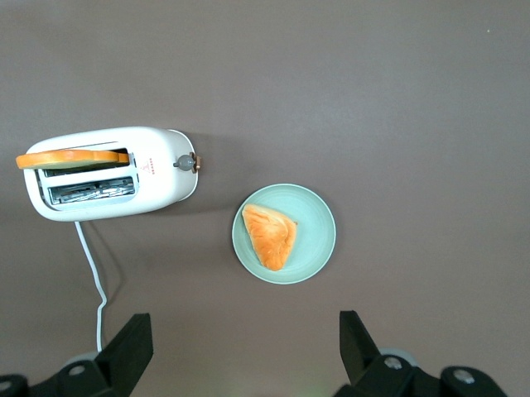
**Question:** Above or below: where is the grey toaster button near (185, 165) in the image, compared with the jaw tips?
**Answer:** In the image, the grey toaster button near (185, 165) is above the jaw tips.

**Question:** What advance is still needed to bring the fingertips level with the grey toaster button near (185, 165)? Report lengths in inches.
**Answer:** Roughly 13.3 inches.

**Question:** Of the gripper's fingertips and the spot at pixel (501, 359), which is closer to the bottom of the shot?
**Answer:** The spot at pixel (501, 359) is nearer the bottom of the shot than the gripper's fingertips.

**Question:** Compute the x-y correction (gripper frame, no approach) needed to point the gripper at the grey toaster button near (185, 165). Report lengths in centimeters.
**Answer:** The gripper should go 11.7 centimeters to the left and 6.2 centimeters up.

